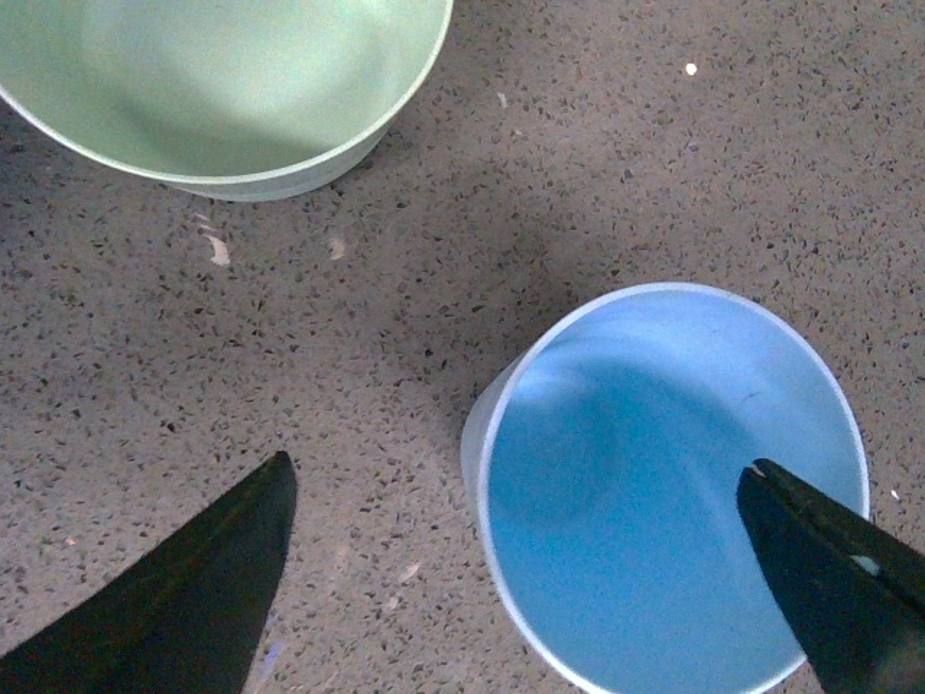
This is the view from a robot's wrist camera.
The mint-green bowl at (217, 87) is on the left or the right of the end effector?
Left

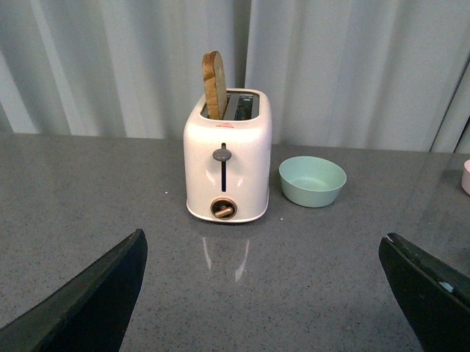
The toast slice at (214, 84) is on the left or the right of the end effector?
Left

